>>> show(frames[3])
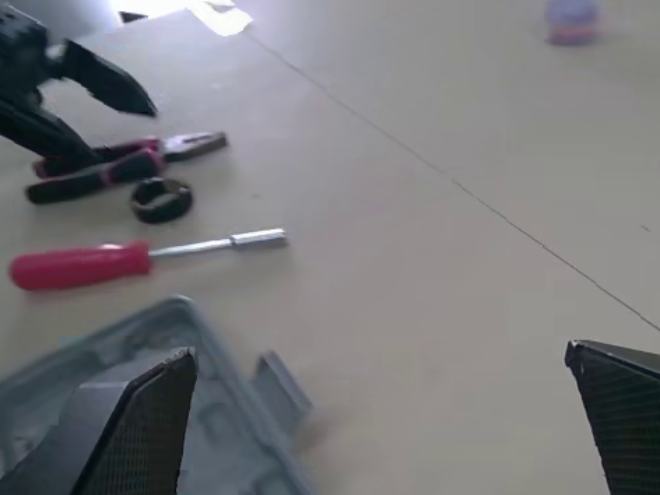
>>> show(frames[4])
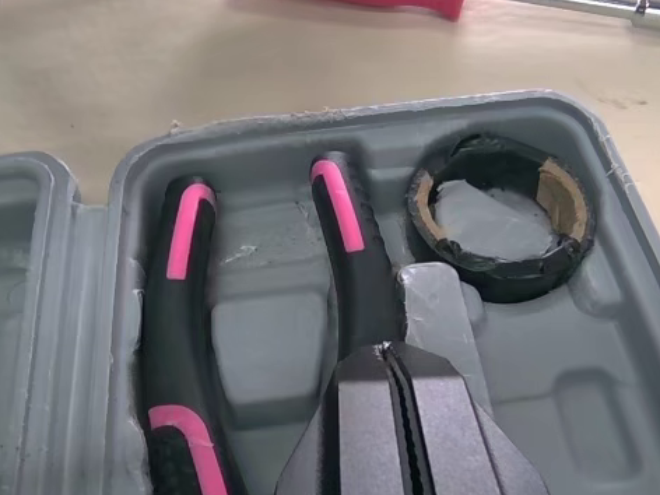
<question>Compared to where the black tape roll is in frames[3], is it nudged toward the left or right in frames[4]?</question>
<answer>Right.</answer>
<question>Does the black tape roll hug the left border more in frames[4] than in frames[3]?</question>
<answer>No.</answer>
